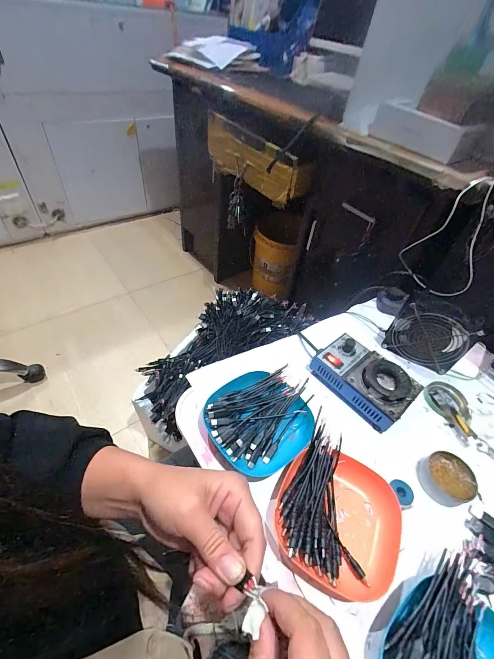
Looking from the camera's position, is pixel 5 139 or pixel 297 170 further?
pixel 5 139

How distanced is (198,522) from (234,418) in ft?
0.674

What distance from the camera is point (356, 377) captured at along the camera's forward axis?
47.6cm

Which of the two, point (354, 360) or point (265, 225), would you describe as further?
point (265, 225)

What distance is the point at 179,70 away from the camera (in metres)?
1.020

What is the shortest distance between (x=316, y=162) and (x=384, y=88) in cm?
18.3

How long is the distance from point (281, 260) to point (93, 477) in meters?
1.079

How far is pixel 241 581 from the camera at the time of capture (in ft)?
0.665

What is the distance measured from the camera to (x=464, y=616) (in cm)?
30.2

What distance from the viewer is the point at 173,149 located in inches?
57.37

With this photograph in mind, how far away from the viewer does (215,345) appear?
88.8 cm

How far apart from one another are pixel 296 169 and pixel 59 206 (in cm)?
113.5

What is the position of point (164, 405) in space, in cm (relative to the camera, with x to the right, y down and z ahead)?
(-20.5, 18.9, 75.7)

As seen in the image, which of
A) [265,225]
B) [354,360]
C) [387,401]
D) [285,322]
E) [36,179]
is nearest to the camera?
[387,401]

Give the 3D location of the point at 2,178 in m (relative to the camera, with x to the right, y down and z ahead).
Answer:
(-0.941, -0.581, 1.171)

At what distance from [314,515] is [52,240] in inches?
60.65

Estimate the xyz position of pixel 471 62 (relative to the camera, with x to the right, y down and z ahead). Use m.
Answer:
(0.371, -0.441, 0.504)

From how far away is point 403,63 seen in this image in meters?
0.577

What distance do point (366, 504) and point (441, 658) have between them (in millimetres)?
135

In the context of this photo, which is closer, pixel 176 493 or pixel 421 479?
pixel 176 493

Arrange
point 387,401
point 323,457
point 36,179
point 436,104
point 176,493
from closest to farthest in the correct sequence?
point 176,493
point 323,457
point 387,401
point 436,104
point 36,179

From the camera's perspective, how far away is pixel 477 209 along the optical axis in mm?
521

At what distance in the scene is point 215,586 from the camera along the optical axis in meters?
0.210
